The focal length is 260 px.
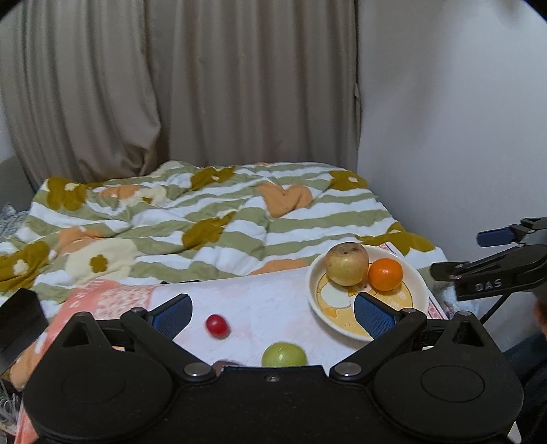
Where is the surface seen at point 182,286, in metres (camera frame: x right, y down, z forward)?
(-0.159, 0.083, 0.421)

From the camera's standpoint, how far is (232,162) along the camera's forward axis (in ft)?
4.784

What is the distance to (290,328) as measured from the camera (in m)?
0.350

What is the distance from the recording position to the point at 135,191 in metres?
1.027

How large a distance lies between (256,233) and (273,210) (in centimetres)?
15.2

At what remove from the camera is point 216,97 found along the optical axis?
120.1cm

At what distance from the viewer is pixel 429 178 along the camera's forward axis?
0.845m

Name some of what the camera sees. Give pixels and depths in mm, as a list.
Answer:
- red cherry tomato (216, 325): 330 mm
- yellowish apple (347, 263): 371 mm
- green fruit (284, 355): 268 mm
- white wall (461, 119): 611 mm
- striped flowered quilt (212, 218): 906 mm
- cream plate (418, 285): 370 mm

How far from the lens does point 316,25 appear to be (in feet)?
3.280

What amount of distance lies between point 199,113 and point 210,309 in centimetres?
122.3

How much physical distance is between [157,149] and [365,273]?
131.2 cm

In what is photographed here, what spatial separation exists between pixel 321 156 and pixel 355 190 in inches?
22.08

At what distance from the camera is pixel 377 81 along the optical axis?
3.294 ft

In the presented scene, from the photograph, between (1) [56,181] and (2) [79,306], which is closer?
(2) [79,306]

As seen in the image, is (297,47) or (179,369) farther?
(297,47)

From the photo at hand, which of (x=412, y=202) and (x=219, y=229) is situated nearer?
(x=219, y=229)

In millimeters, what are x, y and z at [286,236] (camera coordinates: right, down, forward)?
(42, -4, 851)

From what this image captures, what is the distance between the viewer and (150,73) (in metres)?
1.005
